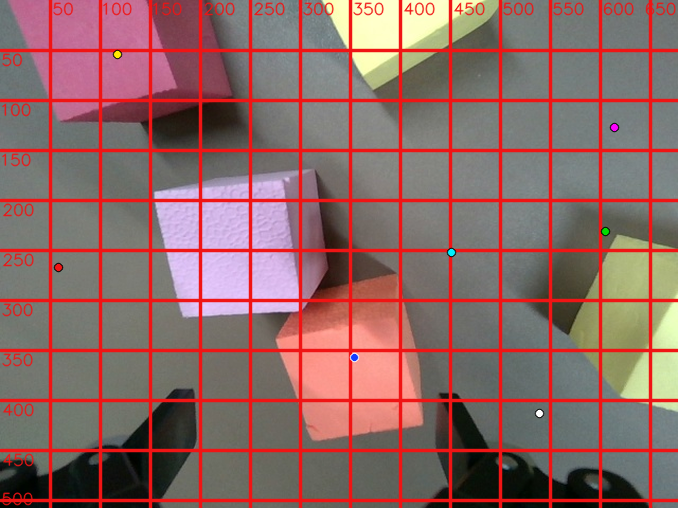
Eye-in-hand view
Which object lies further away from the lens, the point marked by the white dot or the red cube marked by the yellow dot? the point marked by the white dot
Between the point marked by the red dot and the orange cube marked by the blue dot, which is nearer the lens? the orange cube marked by the blue dot
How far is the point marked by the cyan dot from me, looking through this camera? 23.3 centimetres
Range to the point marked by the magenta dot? 20.3 centimetres
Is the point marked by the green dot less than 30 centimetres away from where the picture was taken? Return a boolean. true
